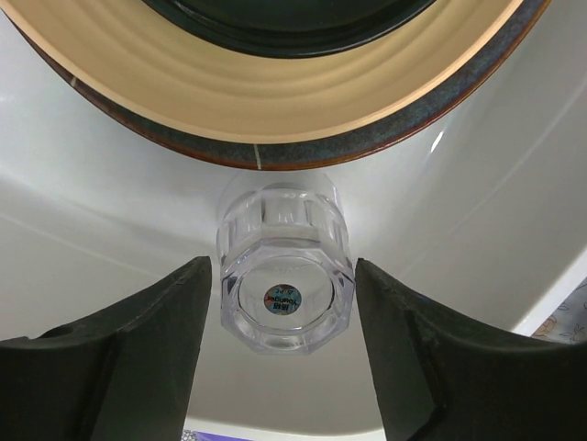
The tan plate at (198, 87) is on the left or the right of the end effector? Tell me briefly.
Pretty sure it's left.

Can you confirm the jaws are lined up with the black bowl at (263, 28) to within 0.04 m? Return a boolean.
false

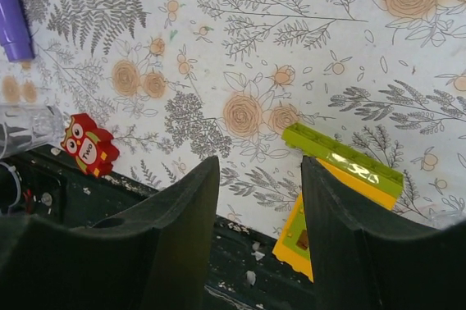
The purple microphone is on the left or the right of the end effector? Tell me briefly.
Pretty sure it's left.

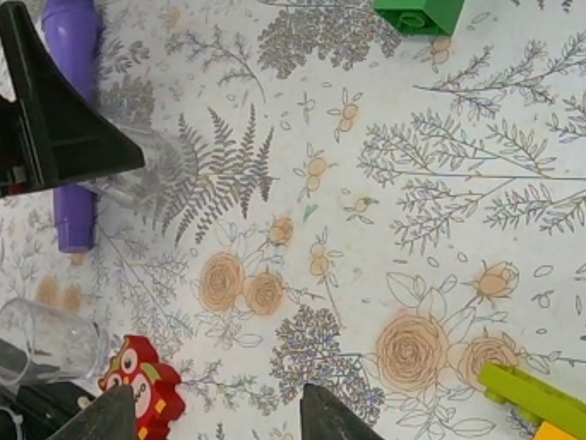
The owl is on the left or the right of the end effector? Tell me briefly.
Pretty sure it's left.

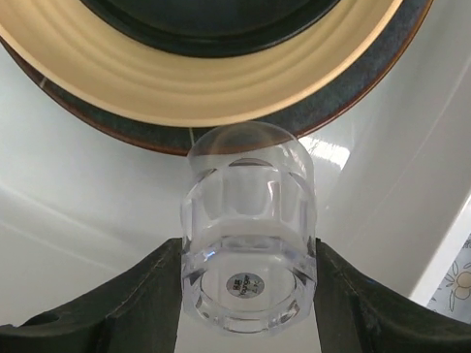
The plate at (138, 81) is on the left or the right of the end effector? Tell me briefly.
Pretty sure it's left.

